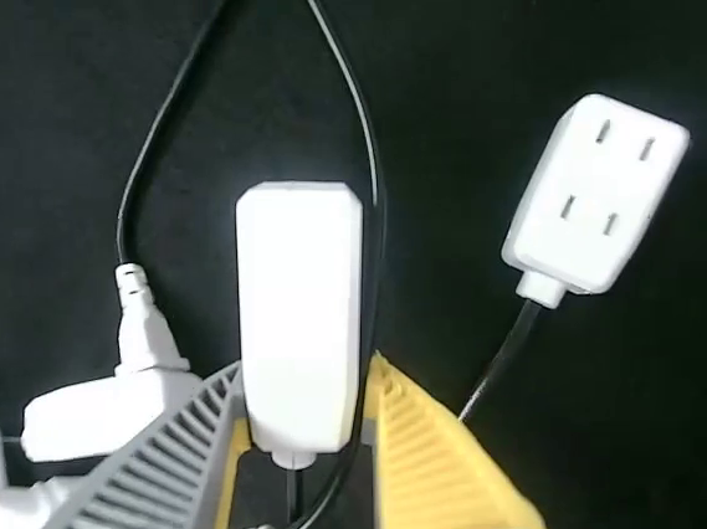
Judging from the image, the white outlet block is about 5.8 centimeters long.
